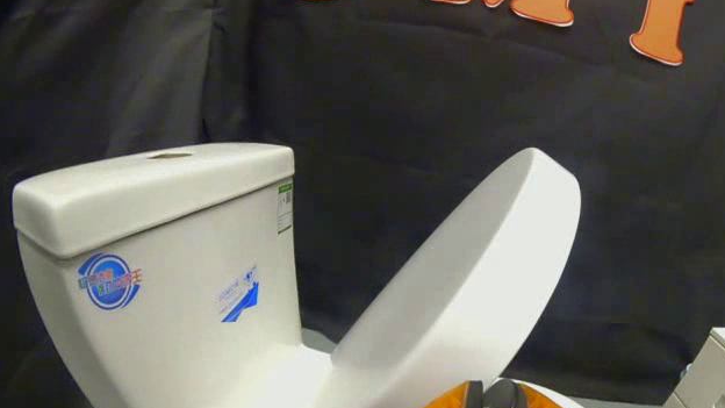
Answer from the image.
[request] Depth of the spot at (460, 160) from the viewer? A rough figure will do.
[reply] 1.05 m.
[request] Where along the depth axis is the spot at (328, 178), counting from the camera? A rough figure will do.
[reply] 1.21 m.
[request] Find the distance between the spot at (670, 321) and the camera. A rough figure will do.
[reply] 0.91 m.
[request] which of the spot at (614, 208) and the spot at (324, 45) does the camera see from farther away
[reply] The spot at (324, 45).
